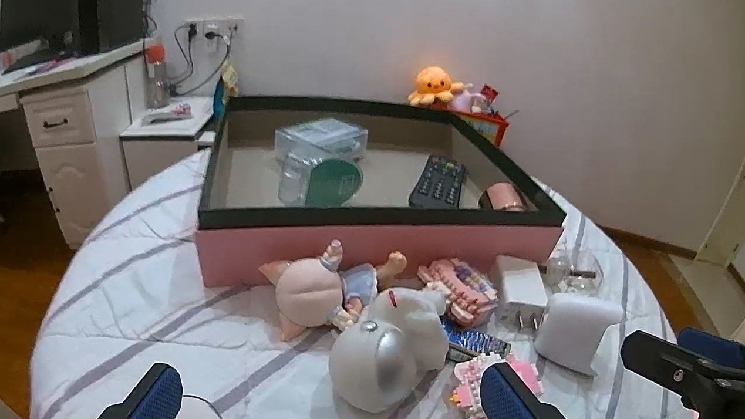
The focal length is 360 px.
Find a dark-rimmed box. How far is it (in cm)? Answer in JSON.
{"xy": [246, 229], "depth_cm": 20.7}
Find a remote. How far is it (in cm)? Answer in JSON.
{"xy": [439, 186], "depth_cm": 32.0}
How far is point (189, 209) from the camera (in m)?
0.289
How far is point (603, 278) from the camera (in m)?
0.282
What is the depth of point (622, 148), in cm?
138.7
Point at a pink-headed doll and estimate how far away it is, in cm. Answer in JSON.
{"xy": [312, 290], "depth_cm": 20.0}
